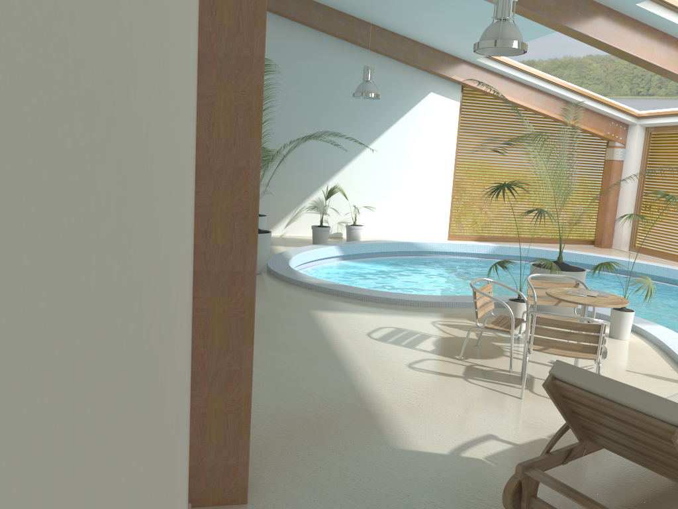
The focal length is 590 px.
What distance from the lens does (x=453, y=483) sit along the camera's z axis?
11.1ft

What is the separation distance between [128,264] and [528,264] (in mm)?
13422

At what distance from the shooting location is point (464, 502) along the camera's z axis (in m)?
3.21

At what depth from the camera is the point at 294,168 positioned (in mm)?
13113

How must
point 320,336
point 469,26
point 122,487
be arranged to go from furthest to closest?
point 469,26, point 320,336, point 122,487

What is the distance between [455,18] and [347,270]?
503 cm

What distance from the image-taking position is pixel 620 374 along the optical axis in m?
5.42

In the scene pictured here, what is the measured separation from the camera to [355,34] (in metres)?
12.6

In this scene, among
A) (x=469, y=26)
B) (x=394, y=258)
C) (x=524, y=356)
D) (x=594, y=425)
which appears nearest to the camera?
(x=594, y=425)

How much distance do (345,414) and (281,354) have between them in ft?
4.42

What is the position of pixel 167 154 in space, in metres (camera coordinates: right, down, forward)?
(-0.27, -0.16, 0.94)

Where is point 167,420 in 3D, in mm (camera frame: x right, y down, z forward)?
(-327, 316, 1120)

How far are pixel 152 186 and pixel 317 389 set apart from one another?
4101 millimetres

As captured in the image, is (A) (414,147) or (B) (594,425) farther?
(A) (414,147)

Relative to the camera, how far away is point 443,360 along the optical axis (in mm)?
5505

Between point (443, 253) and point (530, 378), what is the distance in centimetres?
840

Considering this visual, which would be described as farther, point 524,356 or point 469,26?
point 469,26

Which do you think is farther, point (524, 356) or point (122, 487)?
point (524, 356)

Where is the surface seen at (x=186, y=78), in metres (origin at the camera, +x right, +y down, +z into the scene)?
(-0.40, -0.46, 1.54)

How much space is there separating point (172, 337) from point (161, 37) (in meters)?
0.64

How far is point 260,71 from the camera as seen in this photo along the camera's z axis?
2.71 meters

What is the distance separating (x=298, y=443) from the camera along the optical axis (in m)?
3.75

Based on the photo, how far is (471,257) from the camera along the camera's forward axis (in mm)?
13563
